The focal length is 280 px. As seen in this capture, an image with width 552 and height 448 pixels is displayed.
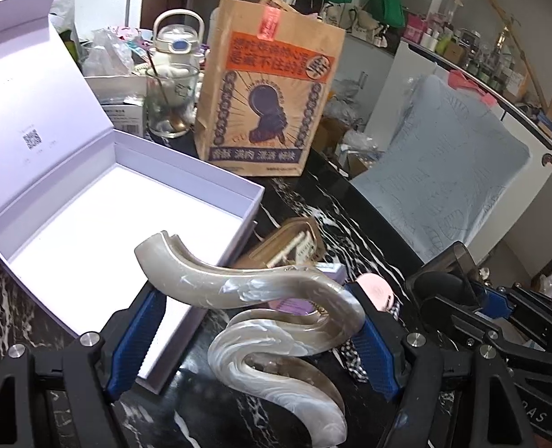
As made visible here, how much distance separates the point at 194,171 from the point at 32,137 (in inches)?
8.03

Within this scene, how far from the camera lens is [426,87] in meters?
0.714

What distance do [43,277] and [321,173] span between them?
0.420 m

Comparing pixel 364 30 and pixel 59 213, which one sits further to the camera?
pixel 364 30

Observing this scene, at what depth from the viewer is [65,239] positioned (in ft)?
0.783

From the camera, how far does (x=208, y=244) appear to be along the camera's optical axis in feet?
0.960

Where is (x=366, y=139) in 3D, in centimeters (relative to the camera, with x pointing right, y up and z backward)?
(56.9, 51.4, -159.9)

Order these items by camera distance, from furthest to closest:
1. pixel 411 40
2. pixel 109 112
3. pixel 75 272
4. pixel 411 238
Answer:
pixel 411 40 → pixel 411 238 → pixel 109 112 → pixel 75 272

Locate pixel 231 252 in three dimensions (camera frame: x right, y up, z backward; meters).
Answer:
(-0.041, -0.027, -0.252)

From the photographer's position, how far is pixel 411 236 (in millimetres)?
795

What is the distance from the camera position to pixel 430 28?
1164 mm

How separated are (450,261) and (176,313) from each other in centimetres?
22.2

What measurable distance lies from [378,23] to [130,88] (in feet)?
8.063

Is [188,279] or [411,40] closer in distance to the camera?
[188,279]

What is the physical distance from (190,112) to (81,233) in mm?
290

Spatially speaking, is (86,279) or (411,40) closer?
(86,279)

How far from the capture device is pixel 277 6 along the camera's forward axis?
25.9cm

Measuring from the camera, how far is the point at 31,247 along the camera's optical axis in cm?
21.4

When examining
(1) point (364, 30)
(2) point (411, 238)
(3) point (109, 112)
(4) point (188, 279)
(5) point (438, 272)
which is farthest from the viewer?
(1) point (364, 30)

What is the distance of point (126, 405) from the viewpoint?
0.534 ft

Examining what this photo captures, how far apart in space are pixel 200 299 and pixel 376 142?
1843mm

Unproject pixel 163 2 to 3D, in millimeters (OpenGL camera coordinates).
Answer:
(-1391, 2883, -2488)

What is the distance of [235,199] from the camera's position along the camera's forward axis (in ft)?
1.036
